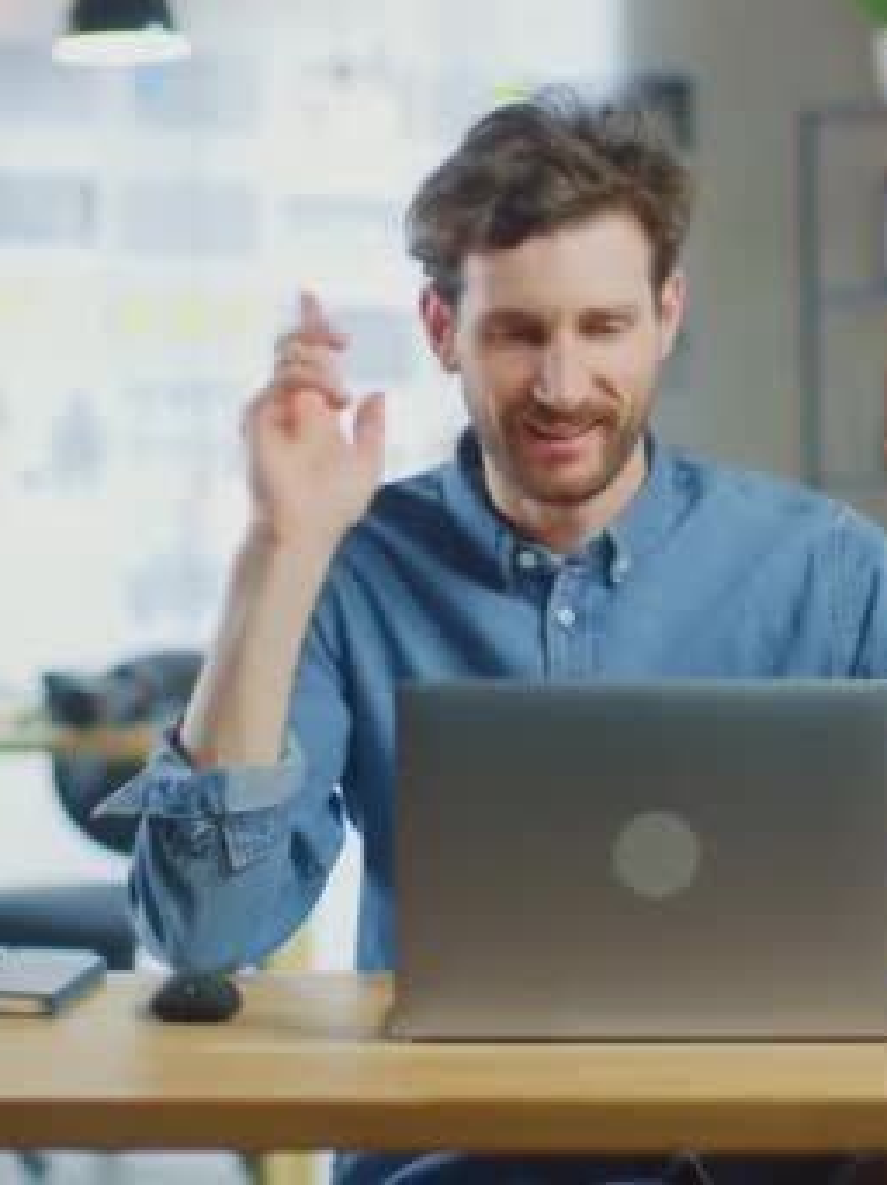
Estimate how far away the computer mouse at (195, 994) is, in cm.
226.2
